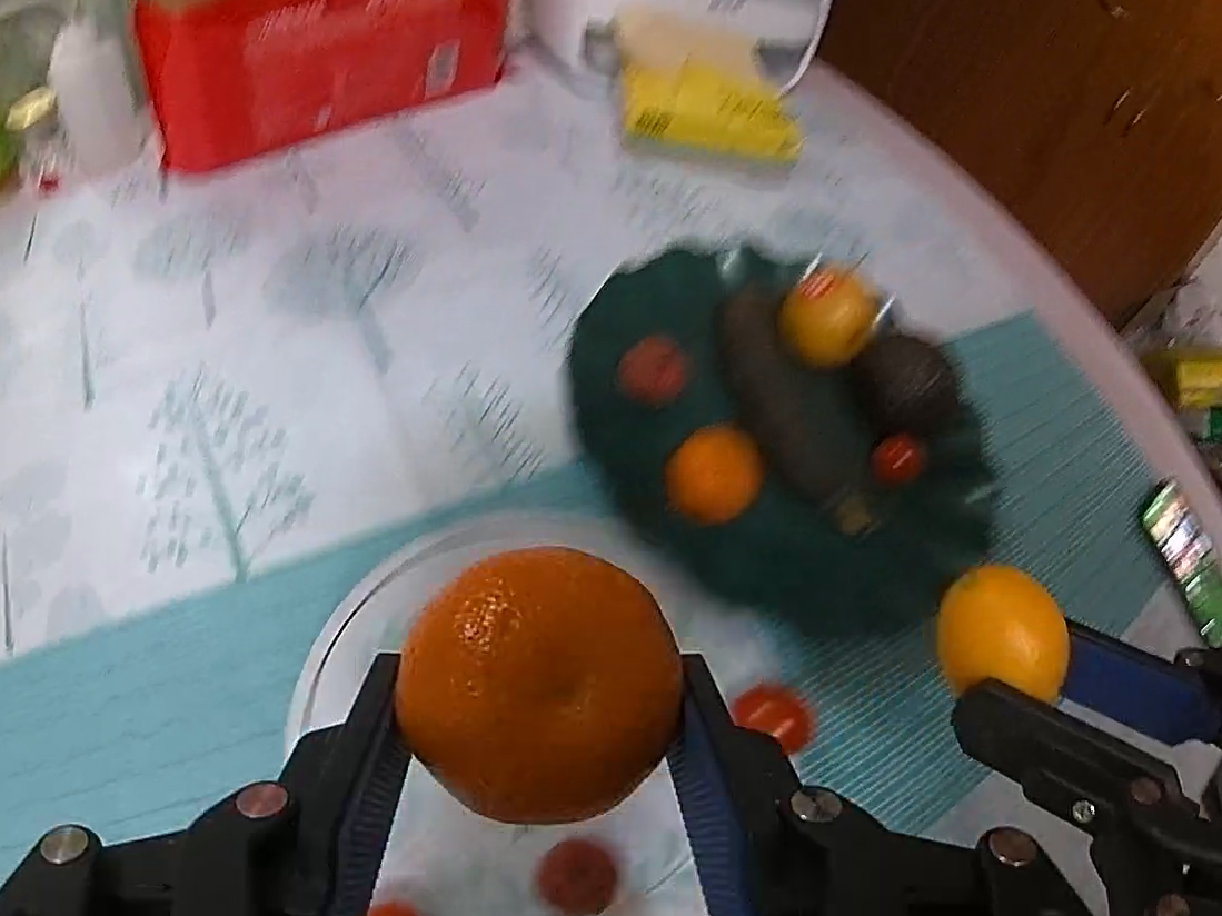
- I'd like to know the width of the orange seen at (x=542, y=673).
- 4.3 centimeters.
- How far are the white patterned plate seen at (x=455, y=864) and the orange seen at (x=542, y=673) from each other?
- 17.6 centimeters.
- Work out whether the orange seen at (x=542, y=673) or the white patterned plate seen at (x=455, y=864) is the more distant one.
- The white patterned plate.
